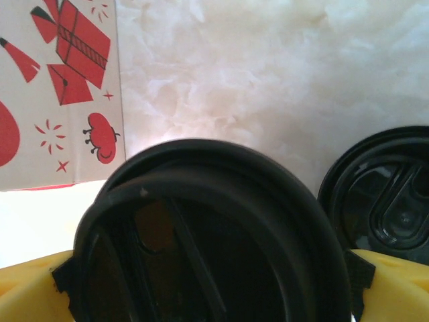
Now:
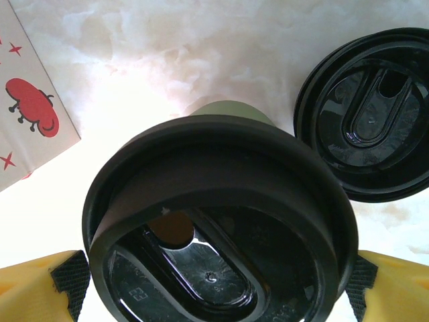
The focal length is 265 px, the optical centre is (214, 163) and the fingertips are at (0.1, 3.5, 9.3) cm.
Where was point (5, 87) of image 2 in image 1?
[88, 116]
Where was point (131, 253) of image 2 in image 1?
[111, 241]
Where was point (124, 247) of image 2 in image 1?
[107, 233]
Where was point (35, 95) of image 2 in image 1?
[107, 129]
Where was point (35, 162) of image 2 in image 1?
[82, 176]
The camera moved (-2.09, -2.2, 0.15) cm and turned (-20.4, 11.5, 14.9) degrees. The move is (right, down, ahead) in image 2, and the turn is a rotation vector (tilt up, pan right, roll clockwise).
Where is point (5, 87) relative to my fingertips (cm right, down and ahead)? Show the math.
In image 1: (88, 116)
Lens distortion: small
Corrected for the turn = (88, 116) rotated by (20.4, -11.5, -14.9) degrees = (-32, 47)
Parallax in y = 47 - 87 = -40 px
Pixels from centre = 47 - 163 = -116 px
Depth = (focal length * move down - pixels from centre * move ahead) / parallax = (265 * (-2.2) - (-116) * 0.15) / (-40) = (-583 - (-17.4)) / (-40) = -565.6 / (-40) = 14.1 cm
Right of the camera ~ -11.3 cm
Down from the camera ~ -4.2 cm
From the fingertips = (right, down, depth) - fingertips = (-11.3, -4.2, 14.1) - (0.1, 3.5, 9.3) = (-11.4, -7.7, 4.8) cm
Between the fingers? no
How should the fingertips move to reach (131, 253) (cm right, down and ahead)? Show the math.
In image 1: (111, 241)
Lens distortion: small
Corrected for the turn = (111, 241) rotated by (20.4, -11.5, -14.9) degrees = (65, 180)
Parallax in y = 180 - 253 = -73 px
Pixels from centre = 180 - 163 = 17 px
Depth = (focal length * move down - pixels from centre * move ahead) / parallax = (265 * (-2.2) - 17 * 0.15) / (-73) = (-583 - 2.55) / (-73) = -585.55 / (-73) = 8.0 cm
Right of the camera = (x - centre x) * depth / focal length = (131 - 214) * 8.0 / 265 = -2.5 cm
Down from the camera = (y - centre y) * depth / focal length = (253 - 163) * 8.0 / 265 = 2.7 cm
From the fingertips = (right, down, depth) - fingertips = (-2.5, 2.7, 8.0) - (0.1, 3.5, 9.3) = (-2.6, -0.8, -1.3) cm
Between the fingers? maybe
